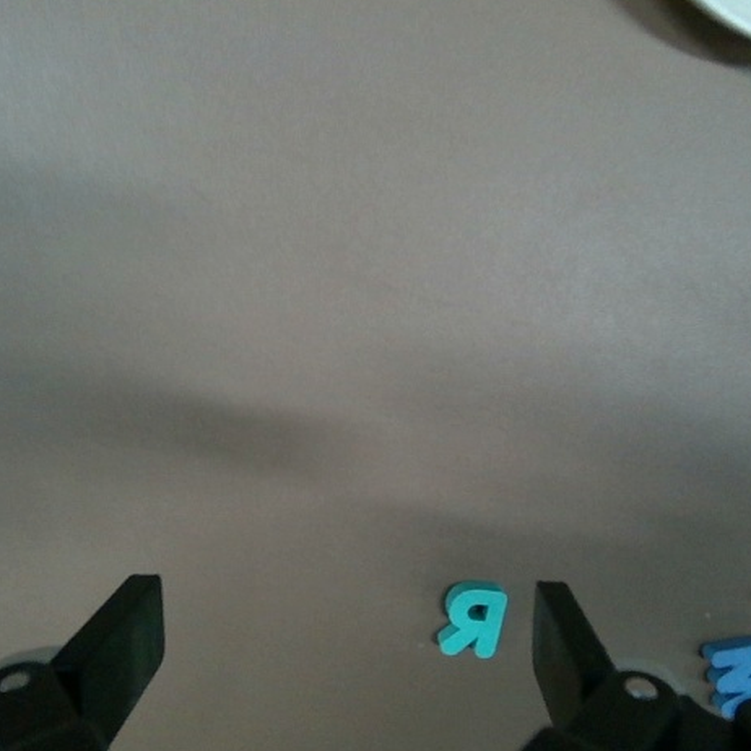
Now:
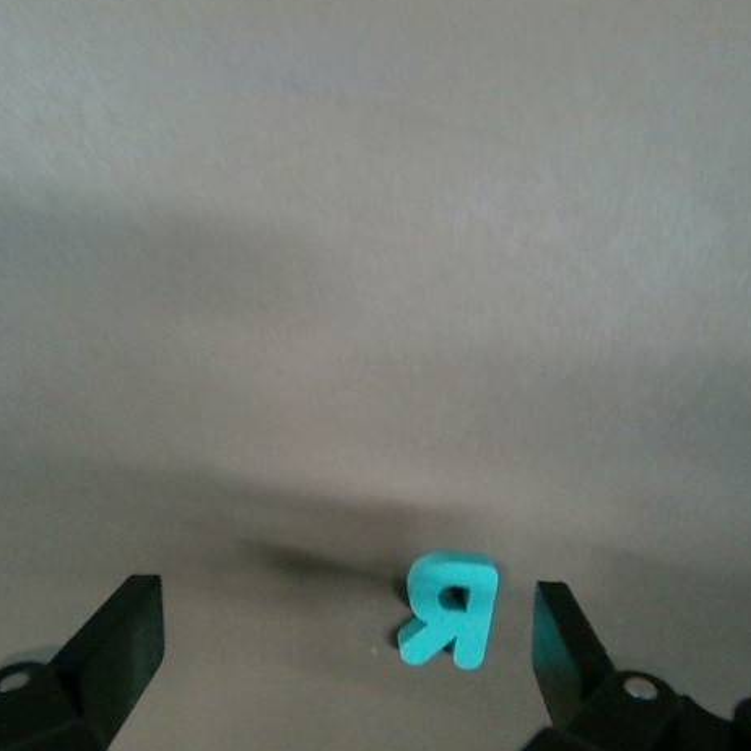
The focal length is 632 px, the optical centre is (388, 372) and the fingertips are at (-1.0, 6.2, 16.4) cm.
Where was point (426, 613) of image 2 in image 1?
[458, 621]
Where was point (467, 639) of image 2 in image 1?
[485, 639]
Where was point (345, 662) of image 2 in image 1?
[400, 654]
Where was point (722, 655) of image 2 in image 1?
[649, 650]
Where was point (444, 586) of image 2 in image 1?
[472, 604]
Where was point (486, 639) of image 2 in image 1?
[498, 638]
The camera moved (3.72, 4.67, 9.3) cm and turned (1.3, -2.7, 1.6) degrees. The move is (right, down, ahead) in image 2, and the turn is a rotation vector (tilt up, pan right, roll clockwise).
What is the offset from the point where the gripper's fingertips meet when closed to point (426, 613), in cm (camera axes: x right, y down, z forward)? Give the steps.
Same point in image 1: (458, 621)
Lens distortion: small
With the camera's turn undone = (458, 621) rotated by (-1.3, 2.7, -1.6) degrees = (496, 637)
Parallax in x = 496 − 426 = 70 px
Pixels from centre = 496 − 388 = 108 px
Depth = (focal length × move right − pixels from centre × move ahead) ÷ parallax = (632 × 3.72 − 108 × 9.3) ÷ 70 = (2351.04 − 1004.4) ÷ 70 = 1346.64 ÷ 70 = 19.2 cm
Right of the camera = (x − centre x) × depth ÷ focal length = (426 − 388) × 19.2 ÷ 632 = 1.2 cm
Down from the camera = (y − centre y) × depth ÷ focal length = (613 − 372) × 19.2 ÷ 632 = 7.3 cm
Offset = (right, down, depth) − fingertips = (1.2, 7.3, 19.2) − (-1.0, 6.2, 16.4) = (2.2, 1.1, 2.8) cm
Between the fingers? no
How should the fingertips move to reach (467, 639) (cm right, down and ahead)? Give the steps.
Same point in image 1: (485, 639)
Lens distortion: small
With the camera's turn undone = (485, 639) rotated by (-1.3, 2.7, -1.6) degrees = (525, 655)
Parallax in x = 525 − 467 = 58 px
Pixels from centre = 525 − 388 = 137 px
Depth = (focal length × move right − pixels from centre × move ahead) ÷ parallax = (632 × 3.72 − 137 × 9.3) ÷ 58 = (2351.04 − 1274.1) ÷ 58 = 1076.94 ÷ 58 = 18.6 cm
Right of the camera = (x − centre x) × depth ÷ focal length = (467 − 388) × 18.6 ÷ 632 = 2.3 cm
Down from the camera = (y − centre y) × depth ÷ focal length = (639 − 372) × 18.6 ÷ 632 = 7.9 cm
Offset = (right, down, depth) − fingertips = (2.3, 7.9, 18.6) − (-1.0, 6.2, 16.4) = (3.3, 1.7, 2.2) cm
Between the fingers? no
